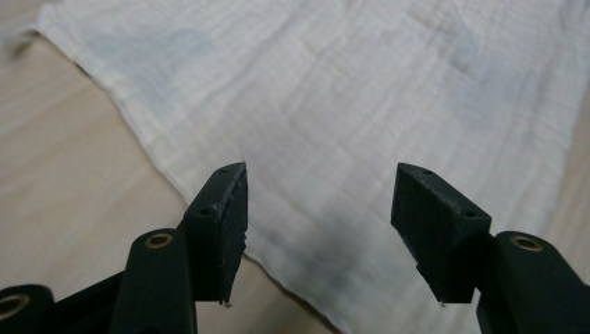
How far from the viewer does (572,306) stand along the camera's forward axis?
0.050 m

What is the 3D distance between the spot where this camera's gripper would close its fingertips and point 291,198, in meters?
0.029

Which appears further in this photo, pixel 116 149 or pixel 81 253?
pixel 116 149

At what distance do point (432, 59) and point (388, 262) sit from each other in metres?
0.127

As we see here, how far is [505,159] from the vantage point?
0.505 ft

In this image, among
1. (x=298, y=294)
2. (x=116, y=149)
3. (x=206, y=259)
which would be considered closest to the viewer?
(x=206, y=259)

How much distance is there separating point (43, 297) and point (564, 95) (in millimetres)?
244

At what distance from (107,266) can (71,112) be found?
0.084 meters

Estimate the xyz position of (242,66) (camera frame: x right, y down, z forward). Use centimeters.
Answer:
(-3.0, -5.8, 17.2)

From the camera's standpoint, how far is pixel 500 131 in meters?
0.161

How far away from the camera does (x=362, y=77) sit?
173mm

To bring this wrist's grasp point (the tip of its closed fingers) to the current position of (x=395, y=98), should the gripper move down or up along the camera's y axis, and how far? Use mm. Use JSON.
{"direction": "up", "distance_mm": 46}

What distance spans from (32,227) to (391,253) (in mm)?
153

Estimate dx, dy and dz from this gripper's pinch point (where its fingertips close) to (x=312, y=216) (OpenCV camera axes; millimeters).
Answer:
(-2, 15, 22)

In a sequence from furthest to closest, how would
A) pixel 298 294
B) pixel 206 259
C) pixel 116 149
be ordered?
1. pixel 116 149
2. pixel 298 294
3. pixel 206 259

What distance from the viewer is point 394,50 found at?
0.184m

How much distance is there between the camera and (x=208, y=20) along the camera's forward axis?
0.615 ft

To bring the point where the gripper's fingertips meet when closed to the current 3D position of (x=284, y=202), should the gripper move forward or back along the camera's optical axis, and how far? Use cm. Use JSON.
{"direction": "forward", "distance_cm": 2.4}

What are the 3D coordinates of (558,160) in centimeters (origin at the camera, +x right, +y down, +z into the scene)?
(13.7, -0.3, 15.5)

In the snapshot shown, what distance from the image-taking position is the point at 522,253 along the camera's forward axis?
0.063m

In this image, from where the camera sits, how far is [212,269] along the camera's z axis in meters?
0.069

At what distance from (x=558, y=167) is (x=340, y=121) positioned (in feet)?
0.374

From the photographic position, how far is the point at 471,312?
11.7 centimetres

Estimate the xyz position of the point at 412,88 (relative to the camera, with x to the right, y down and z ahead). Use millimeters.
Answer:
(67, -45, 171)

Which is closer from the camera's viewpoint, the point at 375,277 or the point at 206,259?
the point at 206,259

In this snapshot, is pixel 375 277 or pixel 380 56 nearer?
pixel 375 277
